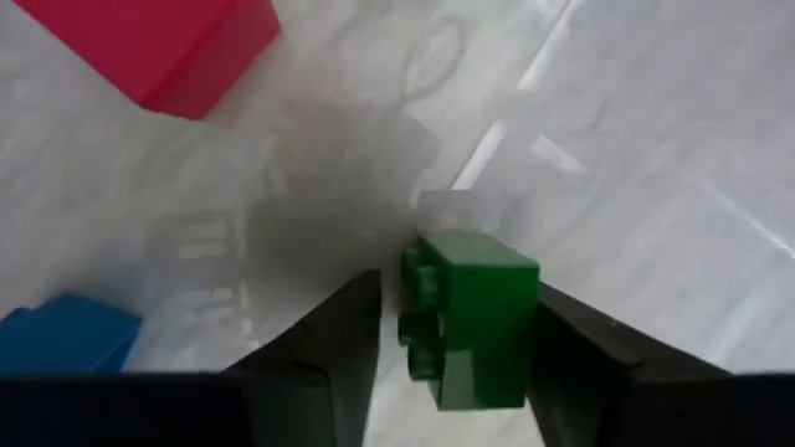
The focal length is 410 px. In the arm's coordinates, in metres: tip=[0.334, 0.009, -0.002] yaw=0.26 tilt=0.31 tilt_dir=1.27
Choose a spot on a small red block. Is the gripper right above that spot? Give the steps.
Small red block: at (172, 49)
Going straight down, the gripper lands at: (436, 291)
Gap right in the image ≈ -0.054 m
Gap up in the image ≈ 0.051 m
Image right, in the arm's axes = (cos(yaw), sin(yaw)) = (cos(0.26), sin(0.26)) = (0.966, 0.257)
Image up, in the arm's axes = (-sin(yaw), cos(yaw)) = (-0.257, 0.966)
Move = gap right × image right + gap up × image up = -0.054 × (0.966, 0.257) + 0.051 × (-0.257, 0.966) = (-0.065, 0.035) m
Target = tip + move = (0.334, 0.009) + (-0.065, 0.035) = (0.269, 0.044) m
Length of the move = √((-0.065)² + 0.035²) = 0.074 m
Lined up (within 0.02 m)? 0.074 ≥ 0.02, so no
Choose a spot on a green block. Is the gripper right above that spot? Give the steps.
Green block: at (470, 279)
Going straight down, the gripper lands at: (436, 291)
Gap right in the image ≈ -0.002 m
Gap up in the image ≈ 0.011 m
Image right, in the arm's axes = (cos(yaw), sin(yaw)) = (cos(0.26), sin(0.26)) = (0.966, 0.257)
Image up, in the arm's axes = (-sin(yaw), cos(yaw)) = (-0.257, 0.966)
Move = gap right × image right + gap up × image up = -0.002 × (0.966, 0.257) + 0.011 × (-0.257, 0.966) = (-0.005, 0.010) m
Target = tip + move = (0.334, 0.009) + (-0.005, 0.010) = (0.329, 0.019) m
Length of the move = √((-0.005)² + 0.010²) = 0.011 m
Lined up (within 0.02 m)? 0.011 < 0.02, so yes
